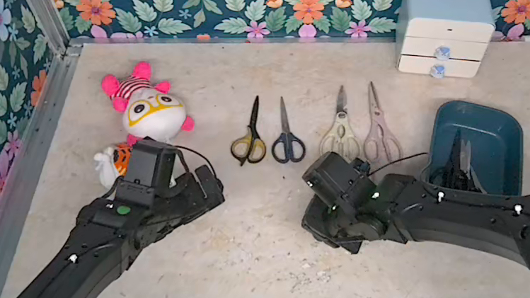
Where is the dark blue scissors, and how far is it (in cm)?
(287, 146), 104.8 cm
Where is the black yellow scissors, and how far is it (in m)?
(250, 146), 1.036 m
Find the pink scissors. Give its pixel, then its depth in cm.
(379, 144), 105.0 cm
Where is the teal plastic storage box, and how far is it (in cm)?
(471, 144), 104.2 cm
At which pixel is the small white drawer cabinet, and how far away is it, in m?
(443, 25), 1.060 m
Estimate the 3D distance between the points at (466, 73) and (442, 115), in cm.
18.5
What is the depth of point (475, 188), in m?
0.973
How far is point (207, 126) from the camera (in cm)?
108.4
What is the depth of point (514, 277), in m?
0.883
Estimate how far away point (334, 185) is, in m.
0.711
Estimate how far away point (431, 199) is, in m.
0.611
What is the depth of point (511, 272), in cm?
87.9
